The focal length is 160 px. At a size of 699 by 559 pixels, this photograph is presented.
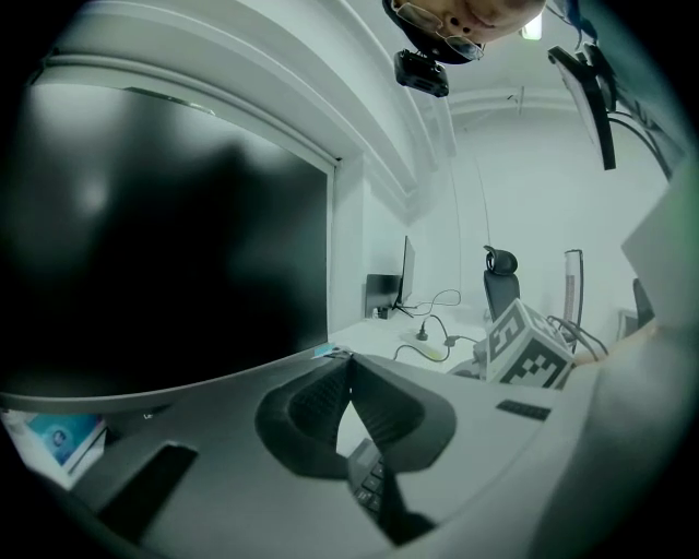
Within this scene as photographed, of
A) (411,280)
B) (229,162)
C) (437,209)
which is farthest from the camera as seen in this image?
(437,209)

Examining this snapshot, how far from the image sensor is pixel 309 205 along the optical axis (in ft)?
0.779

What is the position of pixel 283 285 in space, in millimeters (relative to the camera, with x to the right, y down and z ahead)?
(-84, 11, 204)

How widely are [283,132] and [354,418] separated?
3.673 ft

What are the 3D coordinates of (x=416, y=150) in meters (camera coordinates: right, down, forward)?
(0.824, -1.548, 1.630)

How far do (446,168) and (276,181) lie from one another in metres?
2.020

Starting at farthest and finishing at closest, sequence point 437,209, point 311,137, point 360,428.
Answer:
point 437,209, point 311,137, point 360,428

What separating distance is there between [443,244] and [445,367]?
4.617 ft

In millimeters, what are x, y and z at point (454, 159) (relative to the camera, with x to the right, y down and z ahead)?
(1161, -1286, 1395)

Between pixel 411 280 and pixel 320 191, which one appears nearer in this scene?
pixel 320 191

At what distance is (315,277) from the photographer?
0.249 metres

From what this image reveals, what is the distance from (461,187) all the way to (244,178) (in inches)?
76.58

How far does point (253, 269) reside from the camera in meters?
0.172

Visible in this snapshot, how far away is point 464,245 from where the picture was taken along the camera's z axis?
136.3cm

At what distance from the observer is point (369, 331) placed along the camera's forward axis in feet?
2.278

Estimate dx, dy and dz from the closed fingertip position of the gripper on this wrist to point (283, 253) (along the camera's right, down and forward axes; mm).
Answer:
(-93, -83, 94)

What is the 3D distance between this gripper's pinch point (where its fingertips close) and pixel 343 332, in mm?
594

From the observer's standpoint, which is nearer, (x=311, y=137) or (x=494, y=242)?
(x=311, y=137)

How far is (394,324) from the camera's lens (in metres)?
0.790

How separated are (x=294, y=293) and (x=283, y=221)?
0.098 metres

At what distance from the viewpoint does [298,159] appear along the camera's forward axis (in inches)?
8.45

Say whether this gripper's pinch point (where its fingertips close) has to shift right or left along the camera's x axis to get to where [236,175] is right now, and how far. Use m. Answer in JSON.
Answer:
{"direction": "left", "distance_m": 0.134}

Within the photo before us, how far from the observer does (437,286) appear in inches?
58.97

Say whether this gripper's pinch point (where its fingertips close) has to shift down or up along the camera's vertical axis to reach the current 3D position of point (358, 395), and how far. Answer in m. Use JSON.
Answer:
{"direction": "down", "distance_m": 0.024}

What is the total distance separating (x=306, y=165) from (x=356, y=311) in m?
0.745

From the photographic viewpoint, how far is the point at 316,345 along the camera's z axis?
9.67 inches
